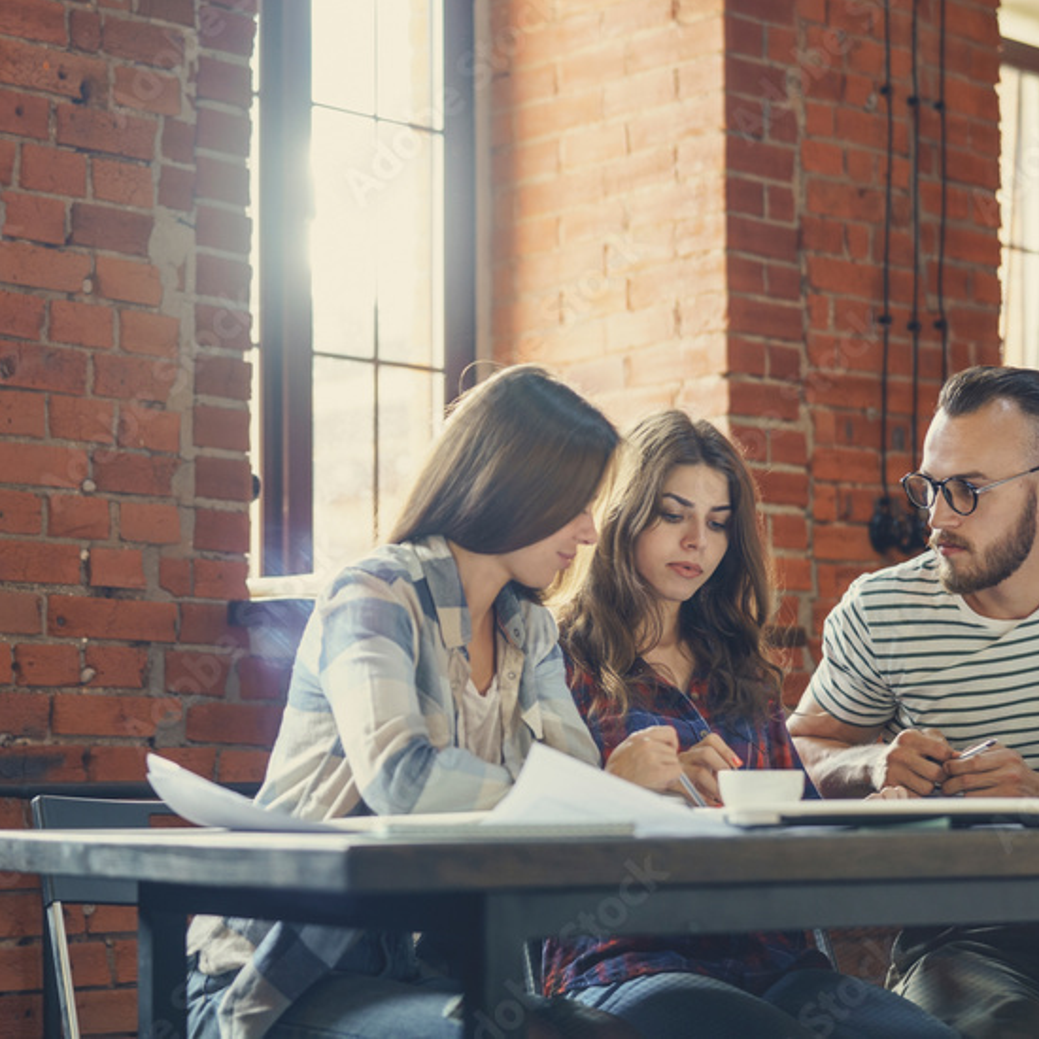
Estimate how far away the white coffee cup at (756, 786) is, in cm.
167.6
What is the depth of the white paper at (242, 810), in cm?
156.1
